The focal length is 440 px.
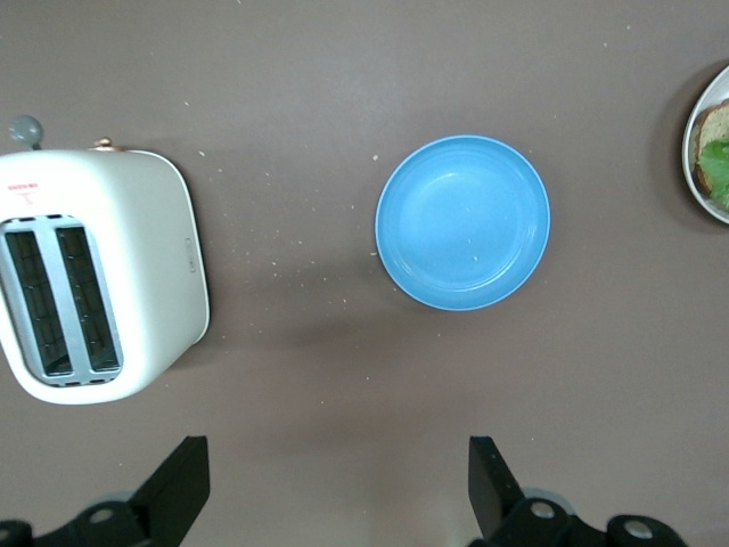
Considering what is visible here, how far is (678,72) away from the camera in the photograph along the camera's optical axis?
485 mm

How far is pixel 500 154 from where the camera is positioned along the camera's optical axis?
0.49 metres

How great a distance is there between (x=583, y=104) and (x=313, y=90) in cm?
30.2

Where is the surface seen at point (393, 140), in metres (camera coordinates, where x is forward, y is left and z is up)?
(0.498, -0.029, 0.155)

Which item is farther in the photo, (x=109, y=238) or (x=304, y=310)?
(x=304, y=310)

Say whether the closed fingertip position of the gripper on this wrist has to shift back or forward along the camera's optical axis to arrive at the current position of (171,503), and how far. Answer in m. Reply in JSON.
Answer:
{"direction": "back", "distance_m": 0.042}

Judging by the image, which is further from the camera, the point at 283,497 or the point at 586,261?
the point at 283,497

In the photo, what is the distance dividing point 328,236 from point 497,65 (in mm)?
266

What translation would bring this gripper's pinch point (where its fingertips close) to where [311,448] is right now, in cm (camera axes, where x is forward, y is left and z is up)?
(42.8, 6.6, -16.6)

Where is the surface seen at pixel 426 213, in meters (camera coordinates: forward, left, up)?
(0.512, -0.068, 0.075)

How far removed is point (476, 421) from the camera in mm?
586

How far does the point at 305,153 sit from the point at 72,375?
1.043ft

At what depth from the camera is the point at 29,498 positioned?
60.2 cm

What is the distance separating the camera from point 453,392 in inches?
22.66

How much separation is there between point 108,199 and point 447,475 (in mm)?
526

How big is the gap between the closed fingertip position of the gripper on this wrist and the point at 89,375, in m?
0.33

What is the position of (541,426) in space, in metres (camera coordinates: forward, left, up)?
(0.590, -0.233, -0.199)

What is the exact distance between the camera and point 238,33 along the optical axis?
46.8cm

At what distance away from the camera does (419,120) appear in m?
0.49

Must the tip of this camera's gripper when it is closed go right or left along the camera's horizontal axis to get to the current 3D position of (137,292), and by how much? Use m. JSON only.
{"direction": "left", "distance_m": 0.187}

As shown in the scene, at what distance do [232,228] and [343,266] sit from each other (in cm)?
13.7

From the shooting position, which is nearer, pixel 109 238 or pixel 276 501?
pixel 109 238

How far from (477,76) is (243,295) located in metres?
0.37

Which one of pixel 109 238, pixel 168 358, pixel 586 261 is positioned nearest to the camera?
pixel 109 238

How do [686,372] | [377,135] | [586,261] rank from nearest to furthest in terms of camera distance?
[377,135] → [586,261] → [686,372]

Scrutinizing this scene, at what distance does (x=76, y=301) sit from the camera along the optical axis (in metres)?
0.38

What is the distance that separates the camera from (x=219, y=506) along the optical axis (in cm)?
61.2
